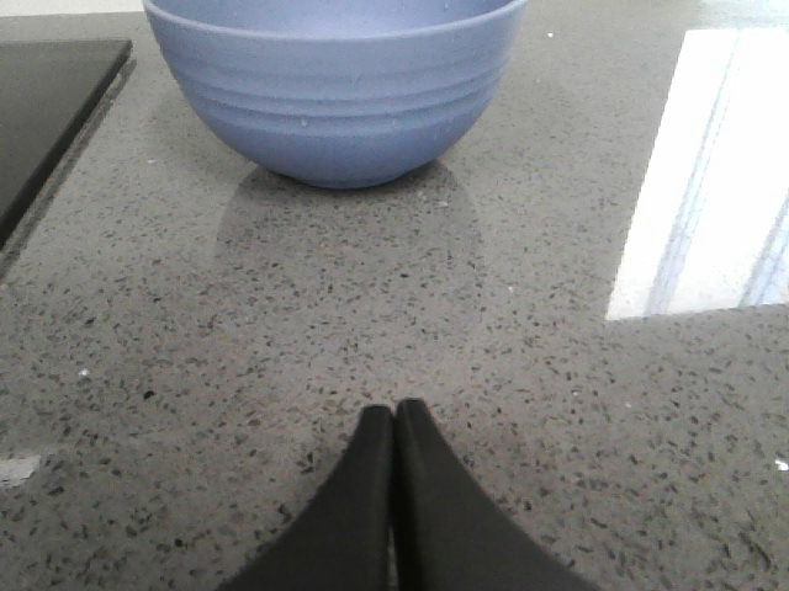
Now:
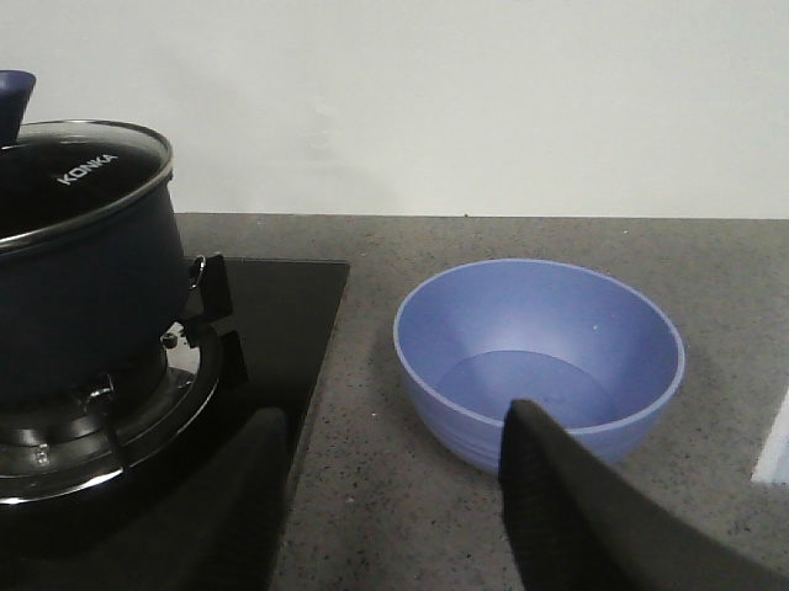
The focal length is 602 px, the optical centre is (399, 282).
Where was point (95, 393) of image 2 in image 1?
out of view
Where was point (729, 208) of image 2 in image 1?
out of view
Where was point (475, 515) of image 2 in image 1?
[285, 230]
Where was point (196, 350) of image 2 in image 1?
out of view
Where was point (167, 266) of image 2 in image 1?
out of view
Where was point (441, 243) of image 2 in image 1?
hidden
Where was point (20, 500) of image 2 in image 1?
out of view
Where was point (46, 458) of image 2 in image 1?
out of view
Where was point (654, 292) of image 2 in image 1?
hidden
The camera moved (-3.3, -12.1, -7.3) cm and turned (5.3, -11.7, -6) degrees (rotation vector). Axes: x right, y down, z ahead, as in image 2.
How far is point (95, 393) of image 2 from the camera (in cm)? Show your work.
Same point in image 1: out of view, so can't triangulate
Depth ≈ 30.7 cm
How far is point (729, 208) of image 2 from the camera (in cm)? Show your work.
Same point in image 1: out of view, so can't triangulate
Depth ≈ 61.3 cm
